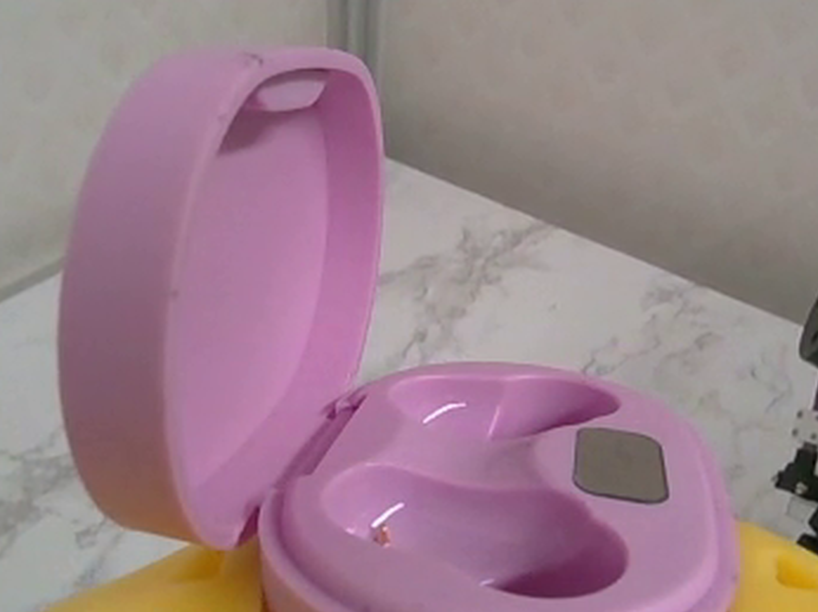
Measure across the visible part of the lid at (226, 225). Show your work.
True span ≈ 3.5 cm
Edges: (182, 537), (252, 51)
Apparent span = √((252 - 182)² + (537 - 51)²) = 491 px
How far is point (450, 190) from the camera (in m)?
0.79
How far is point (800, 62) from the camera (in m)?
0.67
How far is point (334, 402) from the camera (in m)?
0.10
